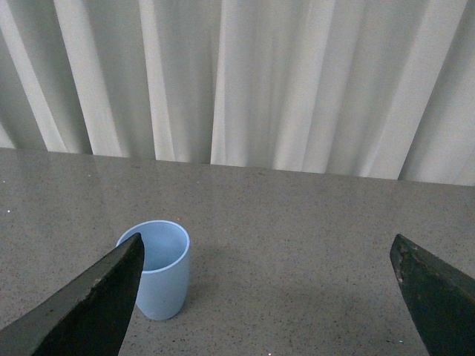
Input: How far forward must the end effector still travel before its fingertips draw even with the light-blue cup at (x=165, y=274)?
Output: ~131 millimeters
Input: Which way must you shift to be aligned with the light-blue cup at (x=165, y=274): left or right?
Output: left
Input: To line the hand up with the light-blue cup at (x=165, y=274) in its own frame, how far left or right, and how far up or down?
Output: left by 79 millimeters, down by 156 millimeters
